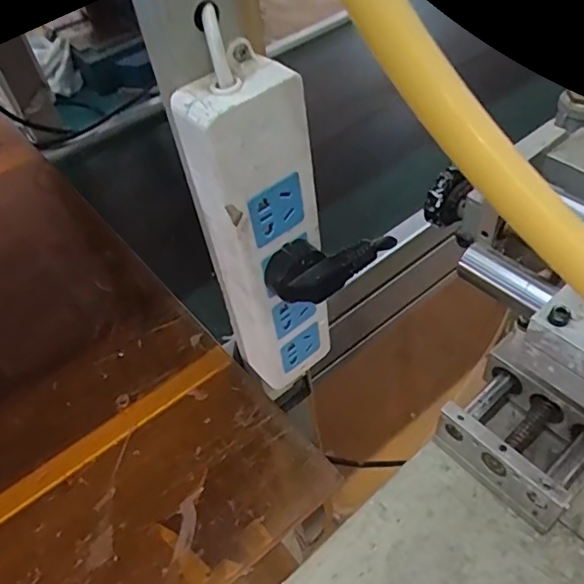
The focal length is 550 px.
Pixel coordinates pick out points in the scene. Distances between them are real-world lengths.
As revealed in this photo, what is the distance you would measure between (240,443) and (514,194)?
28.8 cm

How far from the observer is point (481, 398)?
16.67 inches

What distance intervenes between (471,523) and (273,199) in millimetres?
289

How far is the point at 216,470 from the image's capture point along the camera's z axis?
0.391 meters

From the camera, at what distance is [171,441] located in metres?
0.408

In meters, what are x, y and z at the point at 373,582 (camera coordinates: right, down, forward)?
(0.057, 0.202, 0.383)

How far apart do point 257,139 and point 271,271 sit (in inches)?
3.32

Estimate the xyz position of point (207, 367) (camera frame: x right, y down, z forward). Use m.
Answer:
(-0.069, 0.062, 0.450)

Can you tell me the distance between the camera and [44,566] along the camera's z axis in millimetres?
358

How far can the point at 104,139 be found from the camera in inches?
27.92

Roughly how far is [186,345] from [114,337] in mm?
75

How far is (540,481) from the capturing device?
36.6 cm

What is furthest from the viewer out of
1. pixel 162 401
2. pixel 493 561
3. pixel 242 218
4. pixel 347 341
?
pixel 347 341

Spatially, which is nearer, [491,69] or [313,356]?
[313,356]

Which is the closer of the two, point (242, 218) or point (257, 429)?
point (242, 218)

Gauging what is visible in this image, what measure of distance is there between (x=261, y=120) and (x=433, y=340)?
4.082ft

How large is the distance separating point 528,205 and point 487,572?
31.4cm

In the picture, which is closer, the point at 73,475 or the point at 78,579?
the point at 78,579

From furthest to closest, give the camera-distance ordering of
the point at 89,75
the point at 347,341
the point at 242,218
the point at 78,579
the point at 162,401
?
the point at 89,75
the point at 347,341
the point at 162,401
the point at 78,579
the point at 242,218

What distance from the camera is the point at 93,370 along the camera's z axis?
0.465 metres

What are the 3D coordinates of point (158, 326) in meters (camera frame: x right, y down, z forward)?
(-0.118, 0.030, 0.483)

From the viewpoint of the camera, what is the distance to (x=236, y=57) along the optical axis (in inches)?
9.54

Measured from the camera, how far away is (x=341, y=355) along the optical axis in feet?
1.923
